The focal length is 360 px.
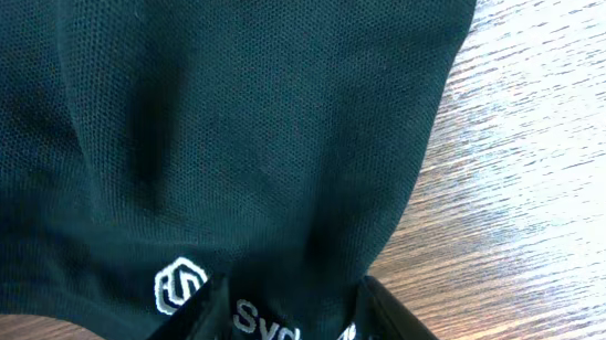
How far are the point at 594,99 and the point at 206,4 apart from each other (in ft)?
0.338

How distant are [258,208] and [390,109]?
0.042 metres

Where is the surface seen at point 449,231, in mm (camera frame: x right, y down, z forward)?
(45, 19, 111)

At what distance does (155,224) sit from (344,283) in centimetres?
5.3

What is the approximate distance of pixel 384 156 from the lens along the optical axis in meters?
0.090

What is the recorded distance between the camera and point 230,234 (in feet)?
0.320

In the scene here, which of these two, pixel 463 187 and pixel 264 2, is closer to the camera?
pixel 264 2

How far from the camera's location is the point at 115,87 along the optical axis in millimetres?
80

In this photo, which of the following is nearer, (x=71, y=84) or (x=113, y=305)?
(x=71, y=84)

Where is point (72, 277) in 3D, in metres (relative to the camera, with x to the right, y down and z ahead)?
(-0.071, 0.033, 0.110)

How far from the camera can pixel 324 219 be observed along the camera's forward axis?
97mm

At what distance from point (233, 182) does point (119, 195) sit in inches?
1.12

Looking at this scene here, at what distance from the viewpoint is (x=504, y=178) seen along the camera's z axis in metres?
0.104

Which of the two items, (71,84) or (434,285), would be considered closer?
(71,84)

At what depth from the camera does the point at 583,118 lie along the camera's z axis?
0.320ft

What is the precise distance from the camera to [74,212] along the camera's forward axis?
0.102 metres

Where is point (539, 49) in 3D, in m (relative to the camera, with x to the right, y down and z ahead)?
(0.061, -0.031, 0.091)

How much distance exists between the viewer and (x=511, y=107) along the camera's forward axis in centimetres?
9.7

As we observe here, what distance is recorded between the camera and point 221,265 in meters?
0.102

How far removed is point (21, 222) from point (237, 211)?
6.6cm
